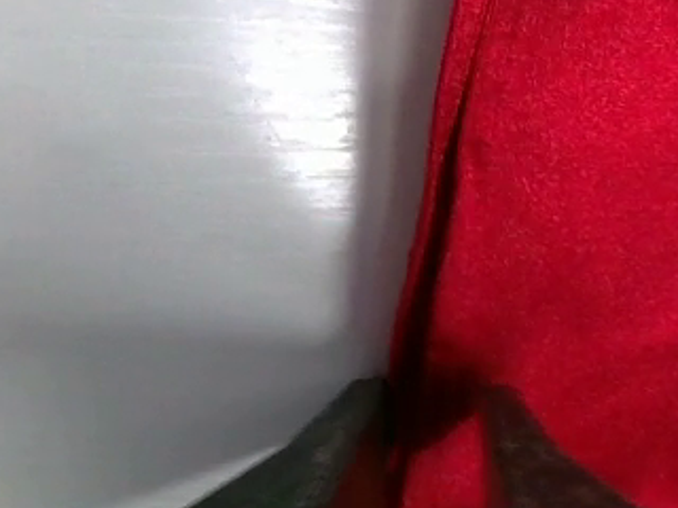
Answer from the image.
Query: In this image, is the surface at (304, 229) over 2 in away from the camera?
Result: yes
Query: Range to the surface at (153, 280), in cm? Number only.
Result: 12.6
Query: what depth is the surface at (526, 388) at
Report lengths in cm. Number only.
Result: 16.0
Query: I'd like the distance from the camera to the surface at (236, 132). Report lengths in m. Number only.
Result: 0.121
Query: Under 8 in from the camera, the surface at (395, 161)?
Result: yes
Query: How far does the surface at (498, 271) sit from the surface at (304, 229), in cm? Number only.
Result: 3.6
